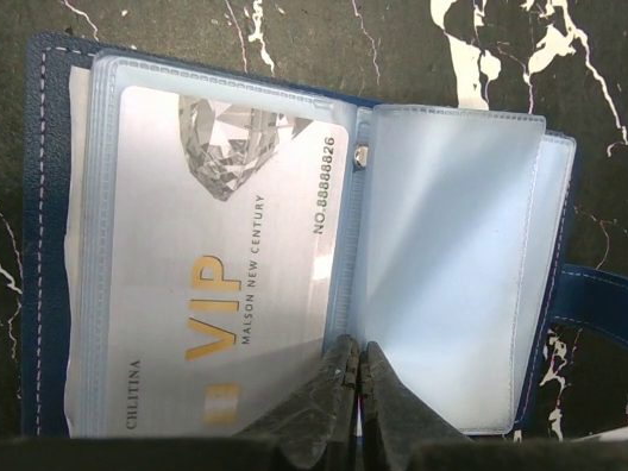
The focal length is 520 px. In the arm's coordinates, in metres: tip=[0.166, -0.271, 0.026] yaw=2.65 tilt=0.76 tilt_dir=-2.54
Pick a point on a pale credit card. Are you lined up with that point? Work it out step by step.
Pale credit card: at (228, 169)
Spot straight below the gripper: (343, 340)
Error right in the picture ≈ -0.033 m
Error up in the picture ≈ 0.051 m
Picture right, in the arm's axes = (cos(yaw), sin(yaw)) = (cos(2.65), sin(2.65)) = (-0.882, 0.472)
Picture up, in the arm's axes = (-sin(yaw), cos(yaw)) = (-0.472, -0.882)
Move = error right × picture right + error up × picture up = -0.033 × (-0.882, 0.472) + 0.051 × (-0.472, -0.882) = (0.005, -0.061) m
New position = tip + move = (0.166, -0.271) + (0.005, -0.061) = (0.171, -0.332) m
Length of the move = √(0.005² + (-0.061)²) = 0.061 m
Lined up (within 0.02 m)? 0.061 ≥ 0.02, so no
